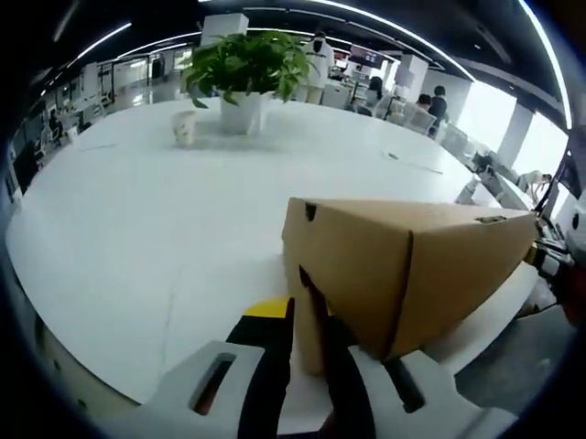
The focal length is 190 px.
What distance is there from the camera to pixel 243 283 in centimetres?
20.6

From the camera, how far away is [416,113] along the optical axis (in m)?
2.368

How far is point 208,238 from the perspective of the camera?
0.241 metres

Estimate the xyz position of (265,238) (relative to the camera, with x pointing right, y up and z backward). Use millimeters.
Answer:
(-48, -35, -261)

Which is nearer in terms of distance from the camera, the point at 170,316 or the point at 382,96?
the point at 170,316

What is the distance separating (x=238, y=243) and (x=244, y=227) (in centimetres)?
3.0

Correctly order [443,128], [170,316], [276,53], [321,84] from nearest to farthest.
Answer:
[170,316]
[276,53]
[321,84]
[443,128]

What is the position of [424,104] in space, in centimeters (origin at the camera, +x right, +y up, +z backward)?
(199.4, 174.2, -231.7)

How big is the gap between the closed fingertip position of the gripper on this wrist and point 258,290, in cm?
9.8

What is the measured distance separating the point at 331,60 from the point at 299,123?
2.319 metres

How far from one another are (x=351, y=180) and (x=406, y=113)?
9.888ft

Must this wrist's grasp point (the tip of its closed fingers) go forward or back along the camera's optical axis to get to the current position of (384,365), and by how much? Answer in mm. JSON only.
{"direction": "back", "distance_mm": 78}

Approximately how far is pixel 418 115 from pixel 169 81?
5983mm

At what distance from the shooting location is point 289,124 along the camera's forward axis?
61.7cm

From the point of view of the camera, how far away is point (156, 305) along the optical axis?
0.514 ft

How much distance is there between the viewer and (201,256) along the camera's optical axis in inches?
8.62

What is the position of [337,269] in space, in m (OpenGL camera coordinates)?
(0.016, -0.026, -0.084)

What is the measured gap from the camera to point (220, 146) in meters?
0.435

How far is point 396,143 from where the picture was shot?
2.342ft

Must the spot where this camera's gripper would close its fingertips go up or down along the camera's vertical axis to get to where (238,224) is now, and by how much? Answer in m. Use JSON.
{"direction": "up", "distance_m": 0.033}

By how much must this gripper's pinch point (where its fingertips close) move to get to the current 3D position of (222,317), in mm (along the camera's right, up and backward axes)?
(-80, -61, -46)

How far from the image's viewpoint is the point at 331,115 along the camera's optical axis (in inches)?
32.80

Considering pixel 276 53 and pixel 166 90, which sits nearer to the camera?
pixel 276 53

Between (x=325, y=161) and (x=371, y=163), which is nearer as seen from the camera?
(x=325, y=161)

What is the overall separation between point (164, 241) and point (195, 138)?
1.173ft

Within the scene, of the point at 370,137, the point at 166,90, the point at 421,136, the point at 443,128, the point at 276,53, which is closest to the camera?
the point at 276,53

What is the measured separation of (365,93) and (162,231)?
3161 mm
